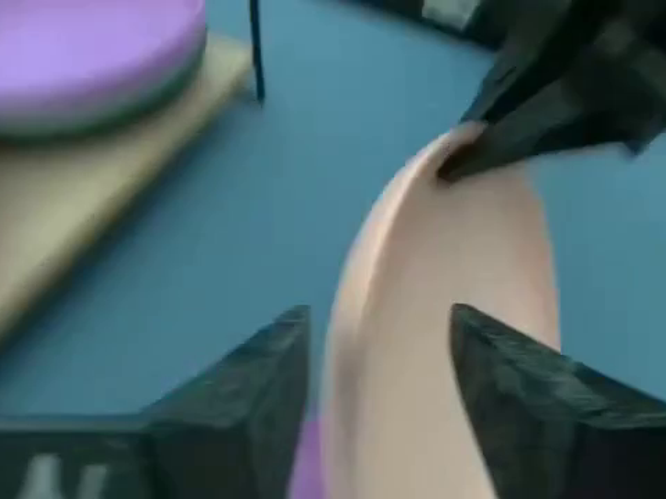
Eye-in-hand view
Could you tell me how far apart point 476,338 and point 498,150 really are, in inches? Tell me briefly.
Just about 4.1 inches.
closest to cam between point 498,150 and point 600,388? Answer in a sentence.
Point 600,388 is nearer.
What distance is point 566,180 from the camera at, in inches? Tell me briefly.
Roughly 14.4 inches.
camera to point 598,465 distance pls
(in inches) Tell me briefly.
Roughly 2.1 inches from the viewpoint.
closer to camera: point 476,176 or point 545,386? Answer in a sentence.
The closer one is point 545,386.
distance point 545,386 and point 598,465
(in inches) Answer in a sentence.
It's about 0.5 inches.
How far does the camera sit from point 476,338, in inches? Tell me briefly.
Looks like 3.4 inches.
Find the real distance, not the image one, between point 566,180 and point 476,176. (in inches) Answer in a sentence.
It comes to 8.6 inches.
